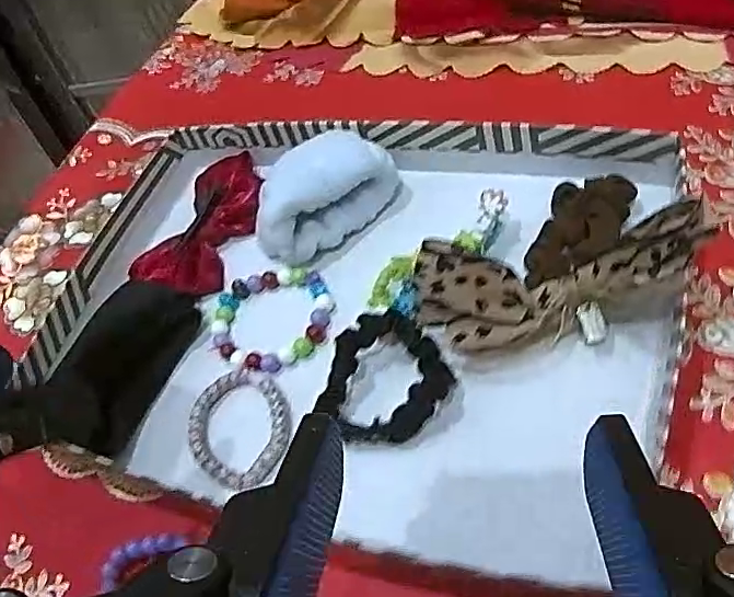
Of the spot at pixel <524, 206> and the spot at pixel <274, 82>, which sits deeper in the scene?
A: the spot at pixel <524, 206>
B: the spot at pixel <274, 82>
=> B
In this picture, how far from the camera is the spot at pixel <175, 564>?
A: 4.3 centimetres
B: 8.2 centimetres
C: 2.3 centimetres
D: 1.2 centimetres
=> B
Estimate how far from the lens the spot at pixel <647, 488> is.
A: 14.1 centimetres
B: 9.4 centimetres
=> B
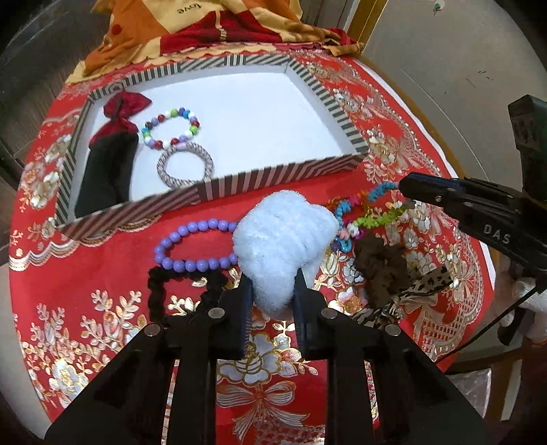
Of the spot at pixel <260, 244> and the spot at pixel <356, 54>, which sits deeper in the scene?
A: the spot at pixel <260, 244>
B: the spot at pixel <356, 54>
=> B
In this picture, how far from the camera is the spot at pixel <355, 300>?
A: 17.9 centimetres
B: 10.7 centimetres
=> A
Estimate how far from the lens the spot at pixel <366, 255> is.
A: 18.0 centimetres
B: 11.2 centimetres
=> A
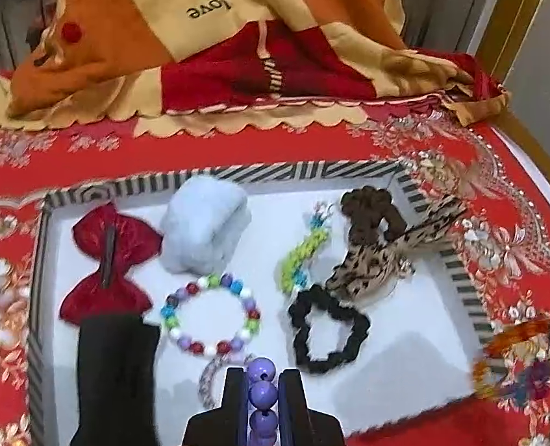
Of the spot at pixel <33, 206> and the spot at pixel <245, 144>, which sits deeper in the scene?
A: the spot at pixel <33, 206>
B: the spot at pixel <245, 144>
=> B
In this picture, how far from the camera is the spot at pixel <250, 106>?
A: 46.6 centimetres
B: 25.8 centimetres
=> A
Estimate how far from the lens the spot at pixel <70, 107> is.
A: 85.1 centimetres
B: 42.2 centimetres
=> B
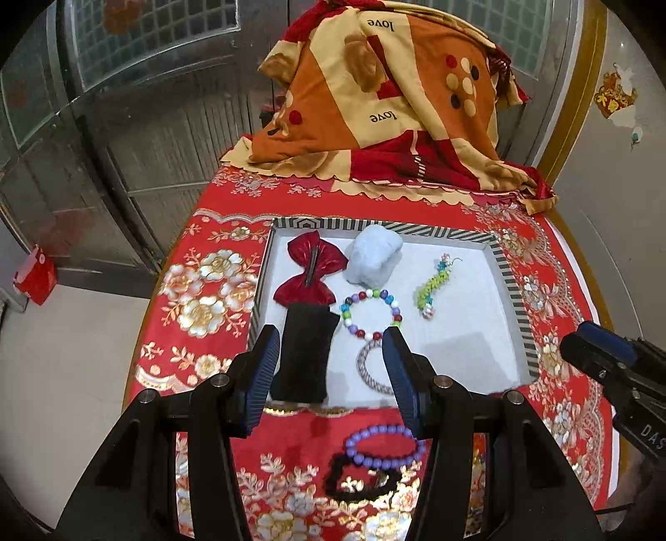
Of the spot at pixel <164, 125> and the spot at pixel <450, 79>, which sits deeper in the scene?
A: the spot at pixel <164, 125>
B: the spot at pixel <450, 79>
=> A
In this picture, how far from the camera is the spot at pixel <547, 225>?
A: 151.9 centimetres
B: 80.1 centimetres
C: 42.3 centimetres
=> C
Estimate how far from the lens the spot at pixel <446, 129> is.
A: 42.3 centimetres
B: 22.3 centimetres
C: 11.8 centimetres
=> A
